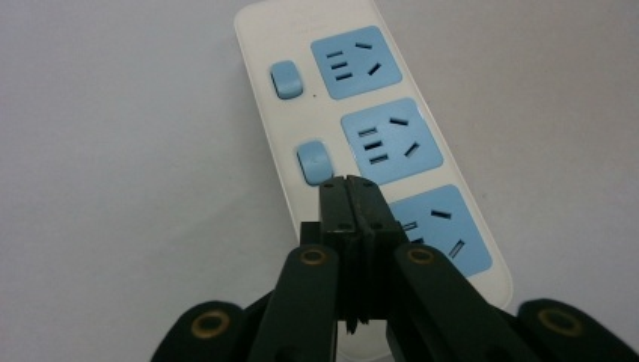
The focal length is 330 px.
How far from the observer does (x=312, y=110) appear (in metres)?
0.141

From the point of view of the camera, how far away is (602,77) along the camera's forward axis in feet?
0.601

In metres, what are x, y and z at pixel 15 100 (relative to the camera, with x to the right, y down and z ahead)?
(-0.167, -0.045, 0.179)

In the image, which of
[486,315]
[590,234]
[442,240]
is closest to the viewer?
[486,315]

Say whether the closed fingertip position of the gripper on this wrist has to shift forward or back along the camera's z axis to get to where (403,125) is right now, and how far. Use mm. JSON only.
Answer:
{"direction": "forward", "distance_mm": 25}

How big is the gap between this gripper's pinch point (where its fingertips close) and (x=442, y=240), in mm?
41

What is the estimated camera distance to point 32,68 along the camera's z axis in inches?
7.31

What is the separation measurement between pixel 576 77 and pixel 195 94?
214mm

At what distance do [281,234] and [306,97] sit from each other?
0.064m

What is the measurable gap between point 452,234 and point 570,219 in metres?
0.077

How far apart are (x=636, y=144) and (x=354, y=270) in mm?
186

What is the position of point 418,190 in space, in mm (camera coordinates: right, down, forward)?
(39, 4, 129)

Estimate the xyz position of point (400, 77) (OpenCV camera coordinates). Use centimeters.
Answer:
(3.6, -4.6, 14.6)

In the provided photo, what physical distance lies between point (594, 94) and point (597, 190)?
5.8 cm

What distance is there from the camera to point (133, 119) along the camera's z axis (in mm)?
174

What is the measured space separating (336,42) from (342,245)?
0.362 feet

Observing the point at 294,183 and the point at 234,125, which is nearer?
the point at 294,183

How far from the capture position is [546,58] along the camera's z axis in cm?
18.8

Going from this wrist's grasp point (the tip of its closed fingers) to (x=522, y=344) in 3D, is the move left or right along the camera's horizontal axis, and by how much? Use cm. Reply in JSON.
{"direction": "right", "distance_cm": 2.1}

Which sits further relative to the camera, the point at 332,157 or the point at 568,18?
the point at 568,18

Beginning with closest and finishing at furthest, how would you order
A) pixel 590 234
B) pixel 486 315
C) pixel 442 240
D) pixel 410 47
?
pixel 486 315
pixel 442 240
pixel 590 234
pixel 410 47

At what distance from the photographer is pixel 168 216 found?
0.156 m

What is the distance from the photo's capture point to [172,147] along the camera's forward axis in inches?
6.63

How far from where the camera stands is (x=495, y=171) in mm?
164

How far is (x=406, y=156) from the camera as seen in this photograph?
0.134 meters

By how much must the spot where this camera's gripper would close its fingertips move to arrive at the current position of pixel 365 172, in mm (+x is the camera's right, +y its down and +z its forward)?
(9, -11, 18)

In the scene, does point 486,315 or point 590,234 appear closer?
point 486,315
